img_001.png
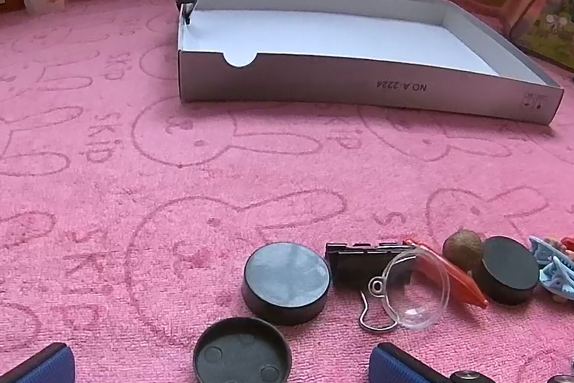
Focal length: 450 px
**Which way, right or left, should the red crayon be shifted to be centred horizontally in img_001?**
left

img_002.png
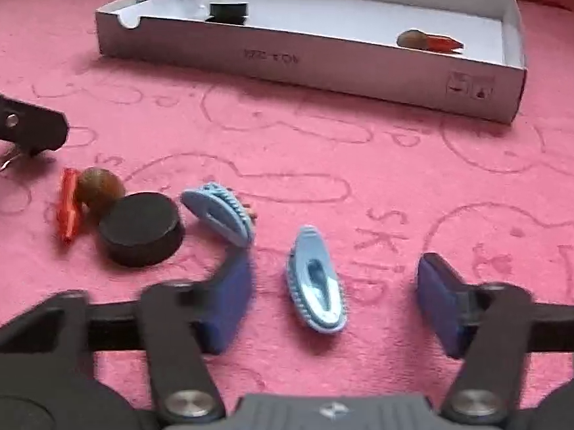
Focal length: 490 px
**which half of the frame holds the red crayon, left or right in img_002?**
left

